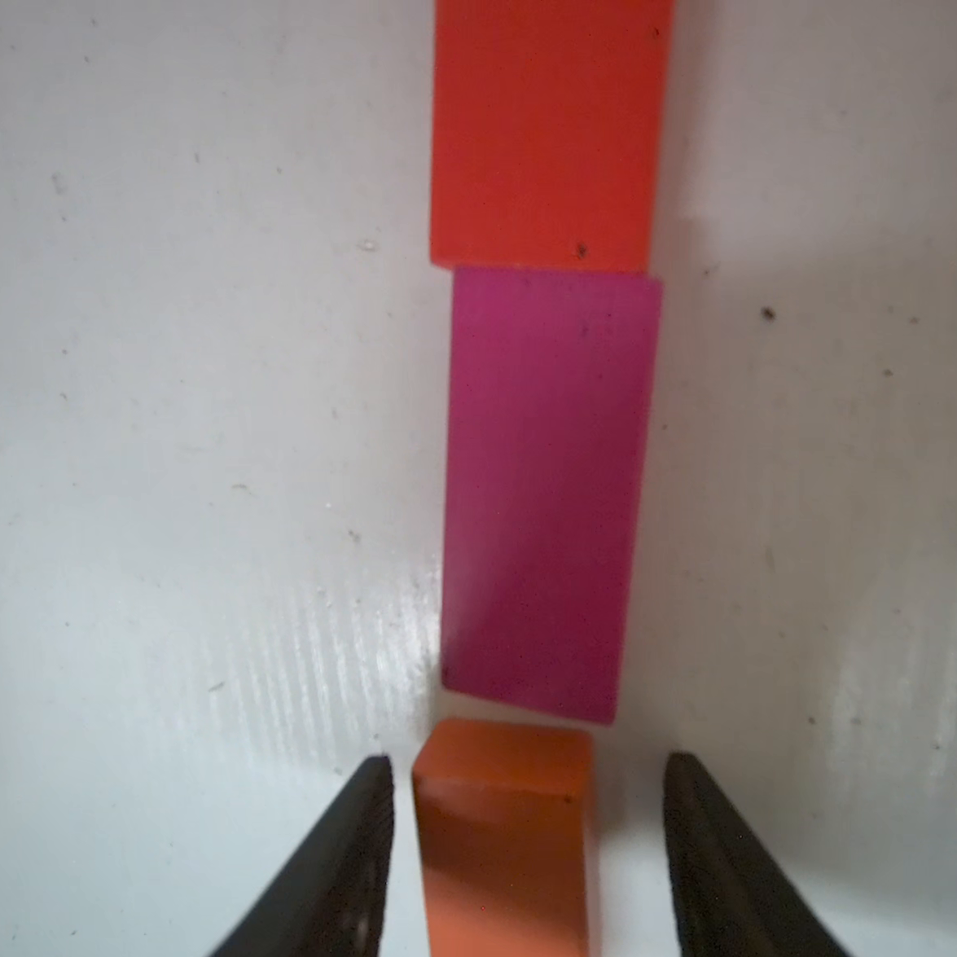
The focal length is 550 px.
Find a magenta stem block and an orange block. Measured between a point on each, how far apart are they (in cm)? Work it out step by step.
Magenta stem block: at (543, 491), depth ≈ 8.5 cm
Orange block: at (502, 847), depth ≈ 9.0 cm
Gap across the image ≈ 5.5 cm
Depth gap = 9.0 - 8.5 = 0.5 cm
Distance = sqrt(gap across the image^2 + depth gap^2) = sqrt(5.5^2 + 0.5^2) = 5.5 cm
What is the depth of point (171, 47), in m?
0.093
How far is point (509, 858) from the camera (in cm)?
9.0
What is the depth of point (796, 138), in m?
0.077
